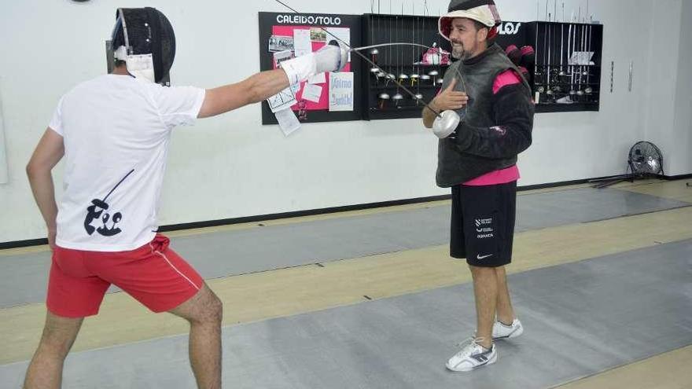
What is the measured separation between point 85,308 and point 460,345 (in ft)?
5.19

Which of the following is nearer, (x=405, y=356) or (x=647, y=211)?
(x=405, y=356)

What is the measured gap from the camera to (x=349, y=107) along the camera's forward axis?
17.6ft

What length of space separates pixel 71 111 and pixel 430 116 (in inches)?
54.8

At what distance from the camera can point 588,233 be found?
15.2 ft

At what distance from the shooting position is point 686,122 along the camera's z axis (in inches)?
270

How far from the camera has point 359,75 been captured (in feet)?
17.6

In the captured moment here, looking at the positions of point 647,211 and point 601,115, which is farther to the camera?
point 601,115

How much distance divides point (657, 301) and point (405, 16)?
126 inches

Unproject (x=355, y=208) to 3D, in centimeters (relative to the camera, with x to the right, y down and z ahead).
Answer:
(8, 13, 554)

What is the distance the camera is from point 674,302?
10.5 feet

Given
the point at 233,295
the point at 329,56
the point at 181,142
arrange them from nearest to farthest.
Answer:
the point at 329,56 < the point at 233,295 < the point at 181,142

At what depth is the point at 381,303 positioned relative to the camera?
3230 mm

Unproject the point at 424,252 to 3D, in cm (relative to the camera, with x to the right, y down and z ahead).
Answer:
(53, 39, 418)

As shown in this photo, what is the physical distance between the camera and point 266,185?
16.9 ft

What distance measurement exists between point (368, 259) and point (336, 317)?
1.01 meters

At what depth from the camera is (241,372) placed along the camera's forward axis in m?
2.48

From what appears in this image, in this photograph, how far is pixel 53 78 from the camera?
14.2 feet

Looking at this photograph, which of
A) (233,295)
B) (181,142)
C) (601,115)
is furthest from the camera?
(601,115)

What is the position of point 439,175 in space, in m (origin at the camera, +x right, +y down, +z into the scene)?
(0.38, -0.08, 2.52)

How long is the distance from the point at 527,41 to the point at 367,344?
4377 mm

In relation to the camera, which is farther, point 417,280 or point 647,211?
point 647,211

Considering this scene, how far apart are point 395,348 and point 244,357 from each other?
0.65 m
